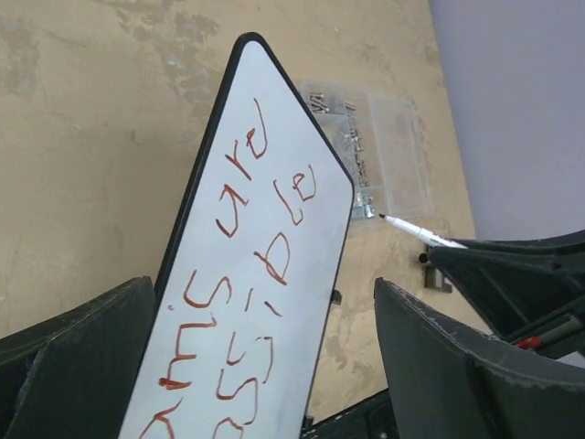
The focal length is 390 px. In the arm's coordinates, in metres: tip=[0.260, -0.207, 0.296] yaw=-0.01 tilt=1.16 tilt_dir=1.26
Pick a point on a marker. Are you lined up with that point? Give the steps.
Marker: at (430, 238)
Going straight down, the gripper lands at: (169, 295)
Gap right in the image ≈ 0.184 m
Gap up in the image ≈ 0.046 m
Image right, in the arm's axes = (cos(yaw), sin(yaw)) = (cos(-0.01), sin(-0.01)) = (1.000, -0.010)
Image up, in the arm's axes = (-sin(yaw), cos(yaw)) = (0.010, 1.000)
Move = gap right × image right + gap up × image up = 0.184 × (1.000, -0.010) + 0.046 × (0.010, 1.000) = (0.184, 0.044) m
New position = tip + move = (0.260, -0.207) + (0.184, 0.044) = (0.444, -0.163) m
Length of the move = √(0.184² + 0.044²) = 0.189 m
Lined up (within 0.02 m)? 0.189 ≥ 0.02, so no
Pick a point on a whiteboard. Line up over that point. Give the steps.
Whiteboard: at (255, 247)
Going straight down, the gripper lands at: (169, 295)
Gap right in the image ≈ 0.078 m
Gap up in the image ≈ 0.041 m
Image right, in the arm's axes = (cos(yaw), sin(yaw)) = (cos(-0.01), sin(-0.01)) = (1.000, -0.010)
Image up, in the arm's axes = (-sin(yaw), cos(yaw)) = (0.010, 1.000)
Move = gap right × image right + gap up × image up = 0.078 × (1.000, -0.010) + 0.041 × (0.010, 1.000) = (0.078, 0.040) m
New position = tip + move = (0.260, -0.207) + (0.078, 0.040) = (0.338, -0.167) m
Length of the move = √(0.078² + 0.040²) = 0.088 m
Lined up already (within 0.02 m)? 0.088 ≥ 0.02, so no
